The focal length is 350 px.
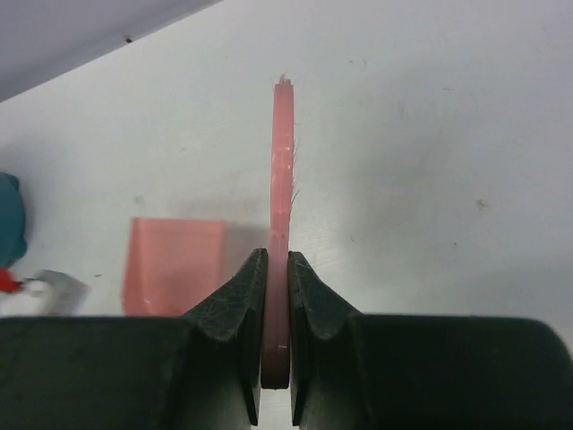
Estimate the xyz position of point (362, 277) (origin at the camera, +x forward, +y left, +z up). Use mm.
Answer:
(408, -90, -74)

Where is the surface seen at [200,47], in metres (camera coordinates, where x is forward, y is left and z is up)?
(0.517, 0.123, 0.245)

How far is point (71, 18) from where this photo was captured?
0.506 metres

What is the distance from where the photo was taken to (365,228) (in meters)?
0.414

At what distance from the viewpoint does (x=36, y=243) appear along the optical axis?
22.28 inches

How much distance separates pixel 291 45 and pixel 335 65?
71mm

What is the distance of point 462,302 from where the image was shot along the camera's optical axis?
1.226ft

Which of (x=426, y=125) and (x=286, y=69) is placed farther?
(x=286, y=69)

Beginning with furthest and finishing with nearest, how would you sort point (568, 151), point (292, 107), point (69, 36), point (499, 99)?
point (69, 36), point (499, 99), point (568, 151), point (292, 107)

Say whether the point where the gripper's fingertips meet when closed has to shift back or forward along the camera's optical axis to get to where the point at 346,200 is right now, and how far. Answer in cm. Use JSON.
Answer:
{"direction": "forward", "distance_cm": 27.6}

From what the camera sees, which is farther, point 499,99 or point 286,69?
point 286,69

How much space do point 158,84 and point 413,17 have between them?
0.366 metres

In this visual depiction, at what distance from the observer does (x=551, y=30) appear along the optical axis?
0.380m

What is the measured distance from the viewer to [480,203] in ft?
1.246

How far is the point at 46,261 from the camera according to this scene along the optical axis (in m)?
0.556

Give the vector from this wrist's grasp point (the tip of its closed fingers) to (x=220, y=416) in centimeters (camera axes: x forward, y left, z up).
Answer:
(-9.6, 0.7, -1.2)

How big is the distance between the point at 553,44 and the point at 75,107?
2.187 ft

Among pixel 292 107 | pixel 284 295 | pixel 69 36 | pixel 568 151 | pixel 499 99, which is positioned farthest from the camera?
pixel 69 36

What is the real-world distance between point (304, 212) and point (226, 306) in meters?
0.357

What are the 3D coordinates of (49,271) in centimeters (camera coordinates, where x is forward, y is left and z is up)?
(27.0, 18.2, -4.5)

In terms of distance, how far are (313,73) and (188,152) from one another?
0.204 meters

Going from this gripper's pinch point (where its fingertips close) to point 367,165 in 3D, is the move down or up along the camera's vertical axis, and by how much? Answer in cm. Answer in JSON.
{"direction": "up", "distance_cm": 7.7}

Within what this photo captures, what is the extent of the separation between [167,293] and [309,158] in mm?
243

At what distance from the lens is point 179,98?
51.7 centimetres

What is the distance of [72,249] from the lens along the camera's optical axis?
1.781 feet

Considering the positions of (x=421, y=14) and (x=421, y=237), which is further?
(x=421, y=14)

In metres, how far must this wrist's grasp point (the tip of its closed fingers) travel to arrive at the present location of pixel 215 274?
0.301
